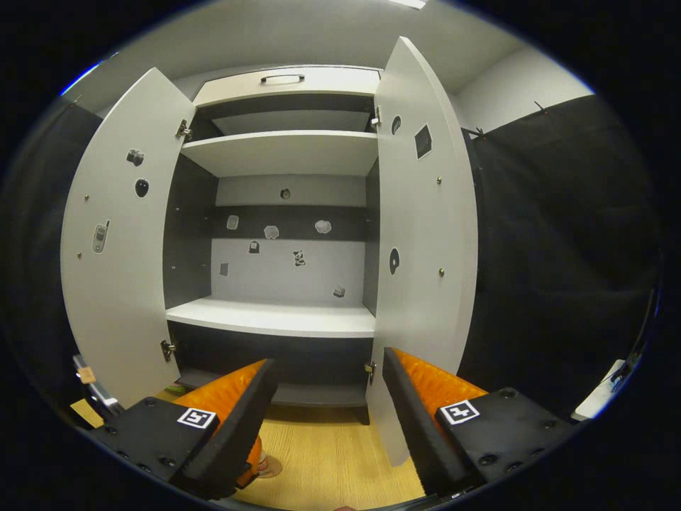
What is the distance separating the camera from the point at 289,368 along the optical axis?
0.61 metres

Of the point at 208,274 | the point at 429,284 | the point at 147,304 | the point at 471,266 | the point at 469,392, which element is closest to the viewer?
the point at 469,392

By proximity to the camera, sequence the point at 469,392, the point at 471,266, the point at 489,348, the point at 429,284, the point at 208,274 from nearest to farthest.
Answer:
the point at 469,392 → the point at 471,266 → the point at 429,284 → the point at 208,274 → the point at 489,348

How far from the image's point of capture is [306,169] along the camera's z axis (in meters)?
0.66

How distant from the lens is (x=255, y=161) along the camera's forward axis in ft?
1.87

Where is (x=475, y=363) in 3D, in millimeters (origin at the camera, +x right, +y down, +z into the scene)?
(780, 674, 978)

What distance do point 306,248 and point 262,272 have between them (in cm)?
18.0

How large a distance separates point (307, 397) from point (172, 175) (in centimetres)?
72.6

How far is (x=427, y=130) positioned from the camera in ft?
0.75

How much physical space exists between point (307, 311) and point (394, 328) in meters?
0.33

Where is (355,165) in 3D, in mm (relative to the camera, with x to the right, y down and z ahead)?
(47, -307, 628)

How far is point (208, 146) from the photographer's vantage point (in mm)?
436

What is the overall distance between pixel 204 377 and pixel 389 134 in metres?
0.81

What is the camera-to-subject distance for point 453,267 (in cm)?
19.4

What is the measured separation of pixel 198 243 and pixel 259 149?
1.211 ft

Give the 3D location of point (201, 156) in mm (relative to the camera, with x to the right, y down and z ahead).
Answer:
(-372, -313, 480)

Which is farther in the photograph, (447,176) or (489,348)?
(489,348)

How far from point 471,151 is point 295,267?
1253 millimetres

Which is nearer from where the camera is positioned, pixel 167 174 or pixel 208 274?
pixel 167 174

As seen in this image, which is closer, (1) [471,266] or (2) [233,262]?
(1) [471,266]

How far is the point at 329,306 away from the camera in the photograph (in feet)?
2.31

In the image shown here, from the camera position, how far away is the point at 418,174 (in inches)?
10.84

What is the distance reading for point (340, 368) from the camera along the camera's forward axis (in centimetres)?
64.4
